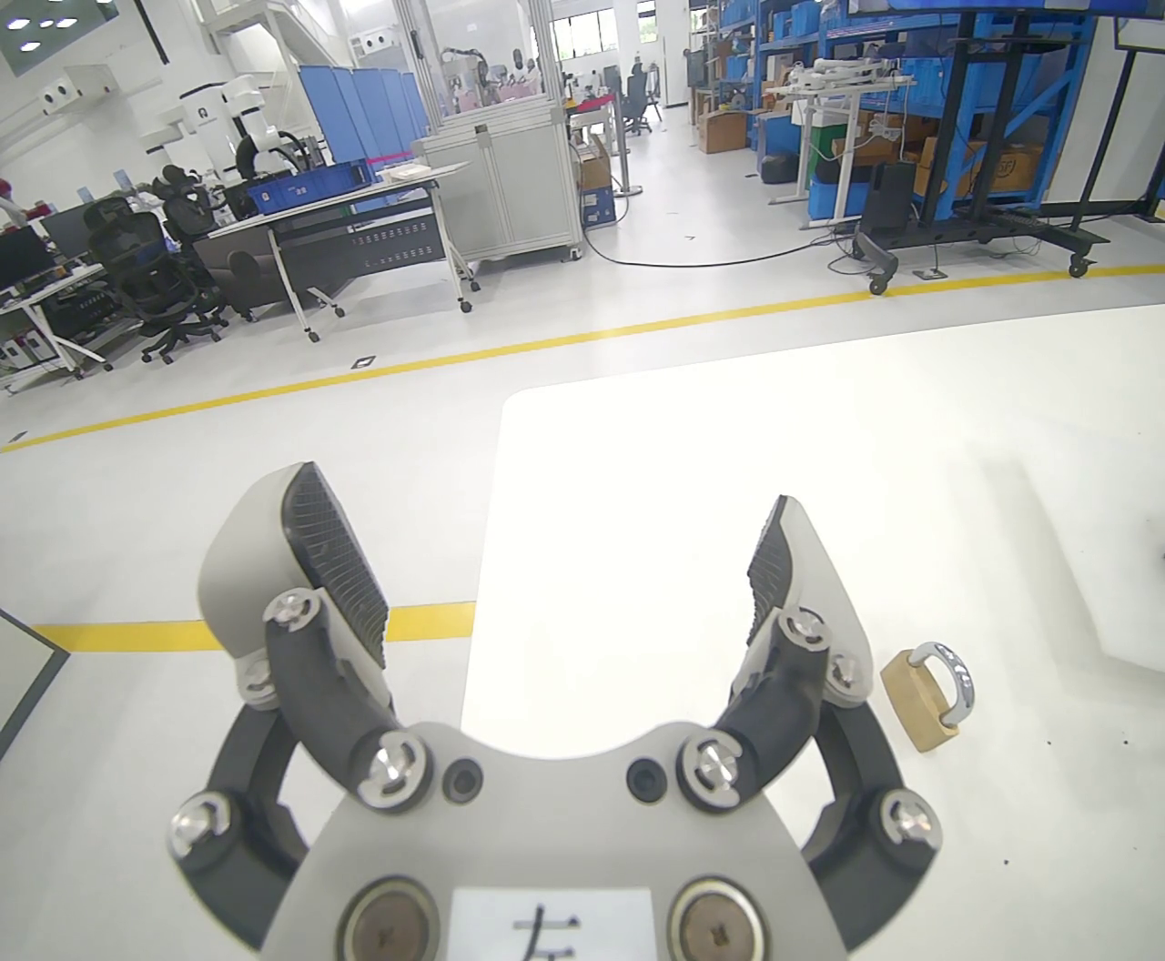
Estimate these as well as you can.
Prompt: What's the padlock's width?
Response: 4.3 centimetres

